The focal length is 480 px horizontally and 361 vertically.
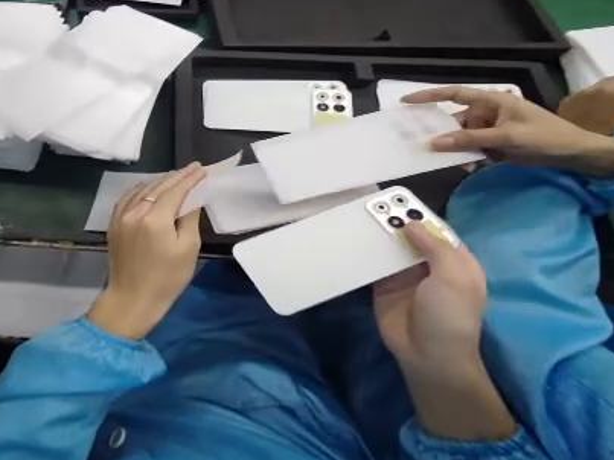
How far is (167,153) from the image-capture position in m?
0.481

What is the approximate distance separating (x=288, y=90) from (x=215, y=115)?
3.71 inches

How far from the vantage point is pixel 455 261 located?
0.396 m

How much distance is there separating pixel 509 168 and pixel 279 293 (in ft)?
0.977

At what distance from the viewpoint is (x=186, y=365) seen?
1.936 feet

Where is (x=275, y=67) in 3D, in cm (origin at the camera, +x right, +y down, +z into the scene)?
(-3.2, -24.7, 54.5)

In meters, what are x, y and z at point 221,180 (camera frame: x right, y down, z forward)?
(-0.086, -0.066, 0.497)

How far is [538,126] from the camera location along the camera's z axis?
453mm

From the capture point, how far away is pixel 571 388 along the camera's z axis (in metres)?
0.438

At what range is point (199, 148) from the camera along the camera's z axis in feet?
1.593

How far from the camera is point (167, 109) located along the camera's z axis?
48.5cm

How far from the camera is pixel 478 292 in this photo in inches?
15.42

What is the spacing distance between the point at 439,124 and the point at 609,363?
25.9 cm

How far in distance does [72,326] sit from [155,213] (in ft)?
0.448

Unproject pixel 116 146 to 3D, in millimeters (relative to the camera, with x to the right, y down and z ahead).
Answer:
(-148, -85, 356)

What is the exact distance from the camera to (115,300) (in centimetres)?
38.0
